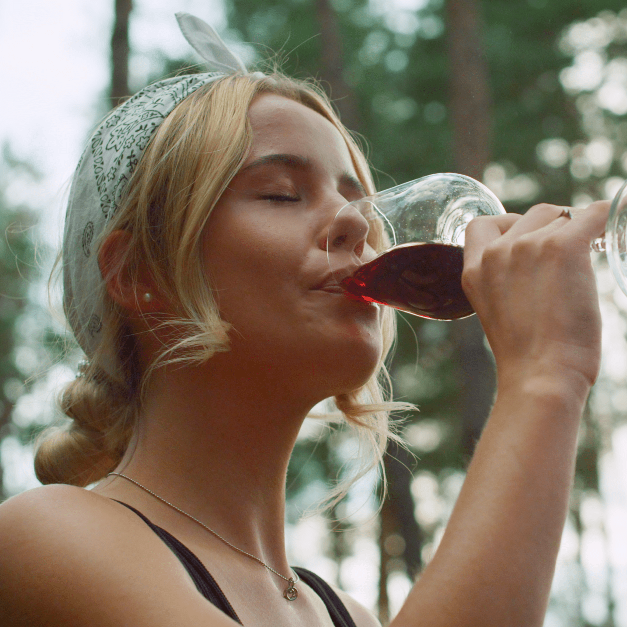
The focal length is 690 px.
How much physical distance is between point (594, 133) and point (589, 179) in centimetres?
72

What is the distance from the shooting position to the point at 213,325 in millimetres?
1533

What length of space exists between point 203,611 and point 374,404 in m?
1.04

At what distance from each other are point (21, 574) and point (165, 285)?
30.0 inches

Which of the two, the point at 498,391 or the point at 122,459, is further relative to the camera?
the point at 122,459

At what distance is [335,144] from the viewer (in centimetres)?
184

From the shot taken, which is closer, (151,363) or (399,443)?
(151,363)

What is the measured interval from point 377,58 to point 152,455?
8970 mm

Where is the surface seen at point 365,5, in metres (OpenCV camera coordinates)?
(0.75, -4.43, 9.91)

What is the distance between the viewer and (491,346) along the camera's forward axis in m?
1.21

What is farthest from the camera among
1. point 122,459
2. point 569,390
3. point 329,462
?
point 329,462

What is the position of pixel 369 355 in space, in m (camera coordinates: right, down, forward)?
(0.13, 0.09, 1.55)

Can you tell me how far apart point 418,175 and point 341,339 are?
25.3ft

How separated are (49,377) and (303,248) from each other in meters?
1.26

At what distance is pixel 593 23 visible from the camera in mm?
9125

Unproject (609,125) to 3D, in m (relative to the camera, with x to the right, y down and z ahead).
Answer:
(4.49, -2.85, 10.43)

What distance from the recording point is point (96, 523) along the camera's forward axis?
4.09 feet

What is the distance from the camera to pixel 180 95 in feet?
6.22

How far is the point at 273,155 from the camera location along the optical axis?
1.68 meters

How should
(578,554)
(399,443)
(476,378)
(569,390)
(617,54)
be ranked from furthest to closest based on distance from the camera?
(578,554) > (617,54) > (476,378) > (399,443) > (569,390)

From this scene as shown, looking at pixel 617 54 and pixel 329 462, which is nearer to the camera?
pixel 617 54

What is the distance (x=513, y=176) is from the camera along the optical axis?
972 cm

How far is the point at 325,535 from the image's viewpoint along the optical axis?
58.7 ft
